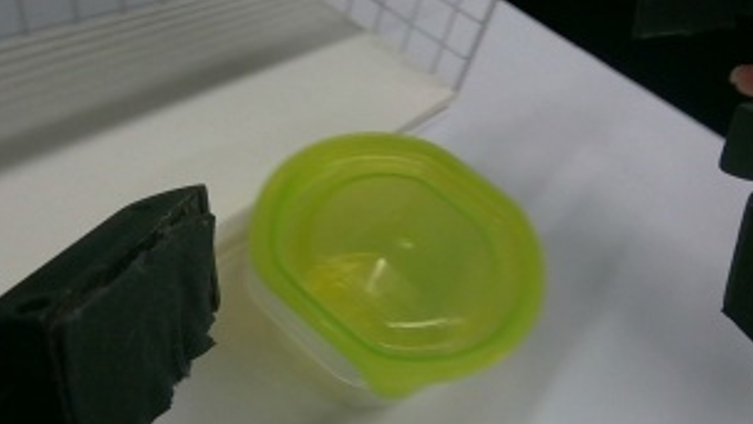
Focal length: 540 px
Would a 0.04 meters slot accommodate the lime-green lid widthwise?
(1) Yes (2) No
2

